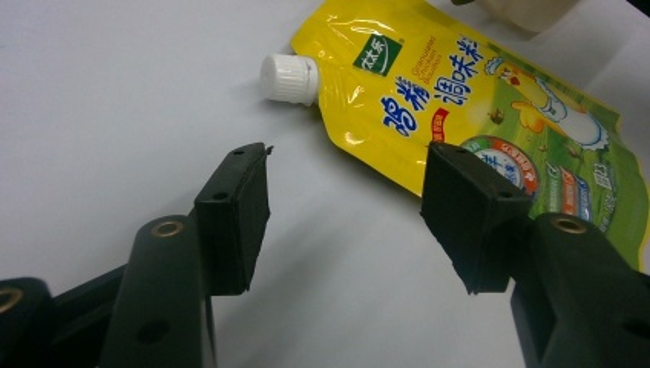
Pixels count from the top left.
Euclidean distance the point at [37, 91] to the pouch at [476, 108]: 20.4 cm
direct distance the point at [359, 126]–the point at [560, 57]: 22.6 cm
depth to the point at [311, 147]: 15.7 cm
